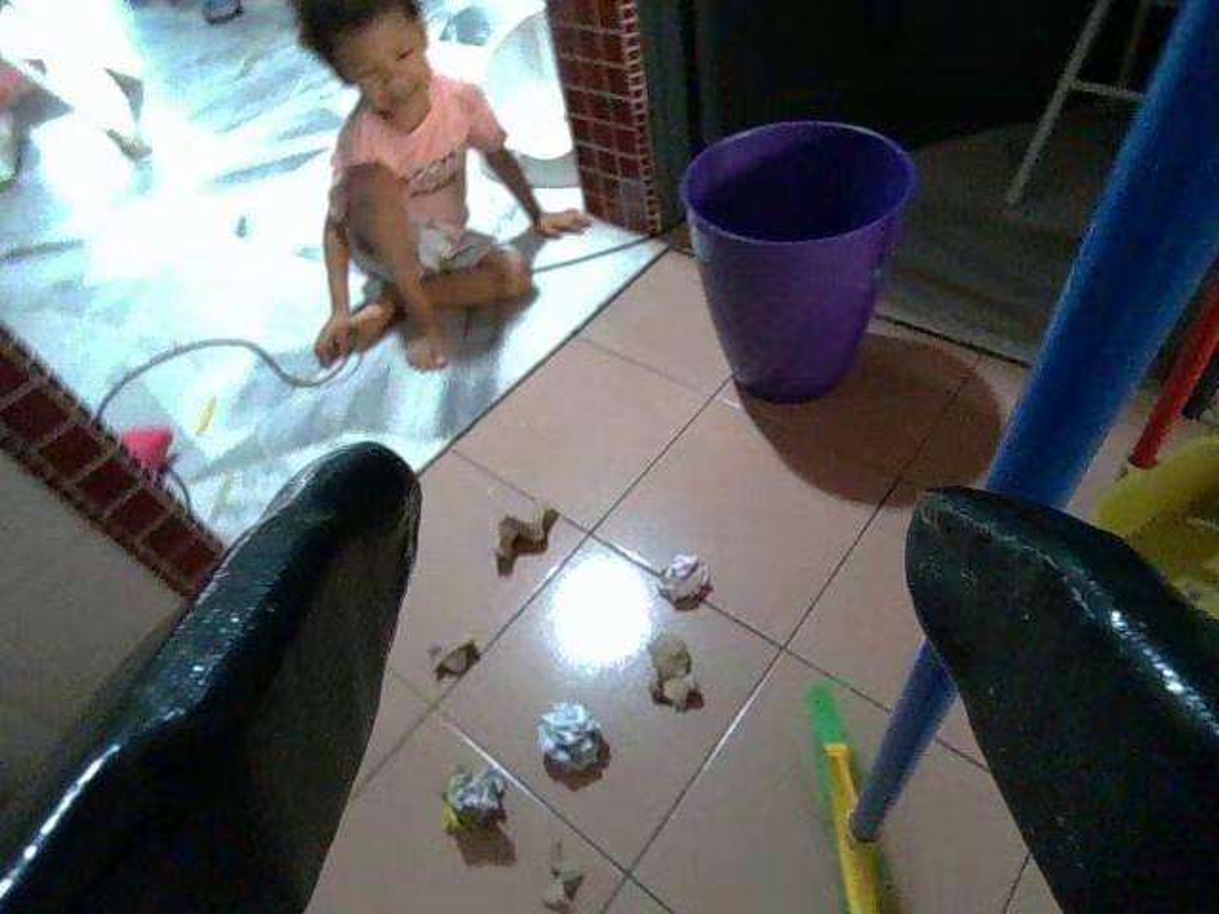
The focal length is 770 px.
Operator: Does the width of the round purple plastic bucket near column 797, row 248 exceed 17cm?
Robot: Yes
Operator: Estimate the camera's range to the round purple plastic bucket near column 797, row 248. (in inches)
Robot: Roughly 32.6in
